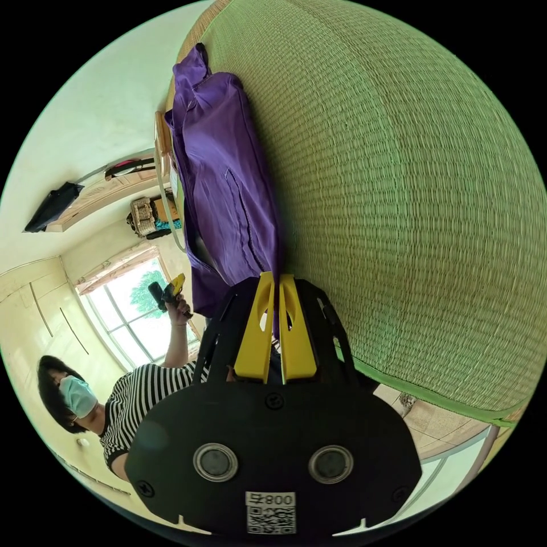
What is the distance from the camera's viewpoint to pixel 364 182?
80mm

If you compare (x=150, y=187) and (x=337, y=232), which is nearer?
(x=337, y=232)

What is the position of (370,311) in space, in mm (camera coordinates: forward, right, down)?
(119, 80, 28)

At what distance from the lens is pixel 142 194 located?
1.605 meters

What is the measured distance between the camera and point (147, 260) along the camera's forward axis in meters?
2.521

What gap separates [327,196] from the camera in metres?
0.105

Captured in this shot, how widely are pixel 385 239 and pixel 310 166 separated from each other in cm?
7.4

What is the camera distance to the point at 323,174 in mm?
96

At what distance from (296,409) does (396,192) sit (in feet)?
0.372

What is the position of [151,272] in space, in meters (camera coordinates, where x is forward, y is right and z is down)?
(2.724, -2.565, -0.126)

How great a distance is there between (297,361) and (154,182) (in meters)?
2.585

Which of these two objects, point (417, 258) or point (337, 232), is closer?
point (417, 258)

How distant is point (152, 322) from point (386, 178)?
427.6 cm

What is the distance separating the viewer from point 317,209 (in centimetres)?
11.6

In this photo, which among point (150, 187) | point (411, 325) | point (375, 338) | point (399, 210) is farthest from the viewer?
point (150, 187)

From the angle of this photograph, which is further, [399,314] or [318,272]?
[318,272]

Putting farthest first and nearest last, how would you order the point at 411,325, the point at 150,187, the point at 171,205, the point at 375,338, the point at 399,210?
the point at 171,205 > the point at 150,187 > the point at 375,338 > the point at 411,325 > the point at 399,210

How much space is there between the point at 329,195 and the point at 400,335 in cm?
12.3

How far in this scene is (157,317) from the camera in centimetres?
303.1

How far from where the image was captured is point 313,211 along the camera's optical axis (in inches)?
4.70

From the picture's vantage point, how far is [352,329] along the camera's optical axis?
0.463 ft

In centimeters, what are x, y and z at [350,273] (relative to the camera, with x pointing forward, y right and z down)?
(12.1, 6.0, -0.4)

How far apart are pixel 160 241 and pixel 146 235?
422 millimetres
